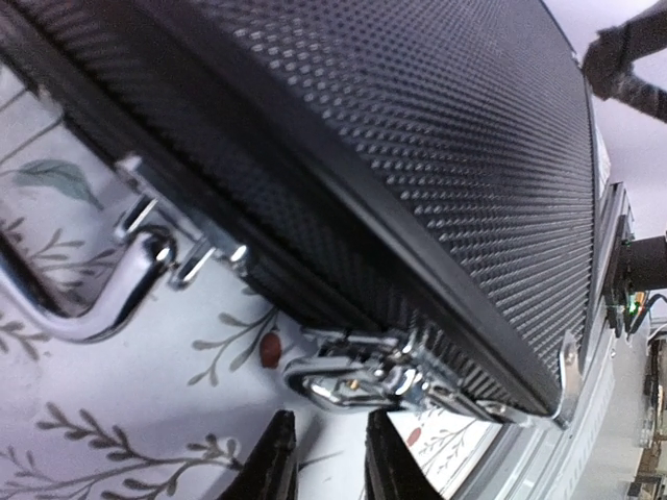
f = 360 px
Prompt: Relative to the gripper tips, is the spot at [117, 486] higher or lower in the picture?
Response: lower

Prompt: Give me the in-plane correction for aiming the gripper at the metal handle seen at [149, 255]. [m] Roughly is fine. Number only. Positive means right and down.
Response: -0.04, -0.06

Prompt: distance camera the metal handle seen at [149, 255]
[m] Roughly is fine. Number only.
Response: 0.06

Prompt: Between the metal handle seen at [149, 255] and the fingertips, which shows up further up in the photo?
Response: the metal handle seen at [149, 255]

